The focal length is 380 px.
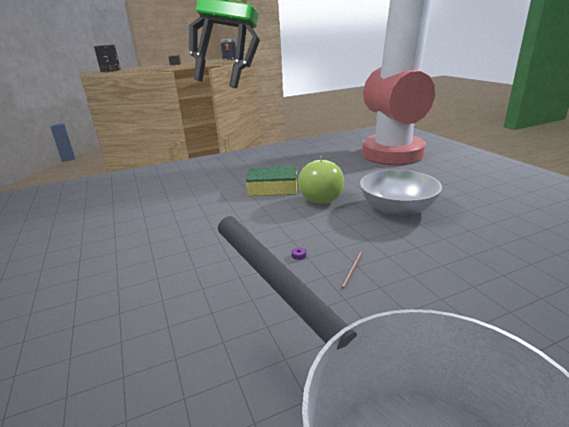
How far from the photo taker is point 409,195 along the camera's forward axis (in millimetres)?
671

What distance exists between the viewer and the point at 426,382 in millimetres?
318

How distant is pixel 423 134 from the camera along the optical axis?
102.8 centimetres

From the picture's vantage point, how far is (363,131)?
1091 mm

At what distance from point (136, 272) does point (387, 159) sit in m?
0.567

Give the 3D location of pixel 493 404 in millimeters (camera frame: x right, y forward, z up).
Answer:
(161, 290, -147)

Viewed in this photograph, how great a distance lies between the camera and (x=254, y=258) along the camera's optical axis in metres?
0.339

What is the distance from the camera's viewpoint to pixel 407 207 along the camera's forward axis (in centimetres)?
58.0

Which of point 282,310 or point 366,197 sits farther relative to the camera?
point 366,197

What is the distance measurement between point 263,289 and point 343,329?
20.8 centimetres

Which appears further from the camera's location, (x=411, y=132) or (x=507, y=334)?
(x=411, y=132)

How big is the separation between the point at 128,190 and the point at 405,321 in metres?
0.657

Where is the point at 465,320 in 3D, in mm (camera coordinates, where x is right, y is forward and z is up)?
(134, 280, -79)

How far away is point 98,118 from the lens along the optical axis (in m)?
1.828

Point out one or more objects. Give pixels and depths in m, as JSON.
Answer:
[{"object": "sponge", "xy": [271, 181], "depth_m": 0.710}, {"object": "bowl", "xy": [400, 189], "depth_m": 0.681}]

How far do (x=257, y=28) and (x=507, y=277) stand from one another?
2.348m

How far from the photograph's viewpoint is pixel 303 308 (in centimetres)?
29.7

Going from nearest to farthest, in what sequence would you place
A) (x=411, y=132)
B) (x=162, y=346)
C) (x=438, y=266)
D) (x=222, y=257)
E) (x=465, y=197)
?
(x=162, y=346)
(x=438, y=266)
(x=222, y=257)
(x=465, y=197)
(x=411, y=132)
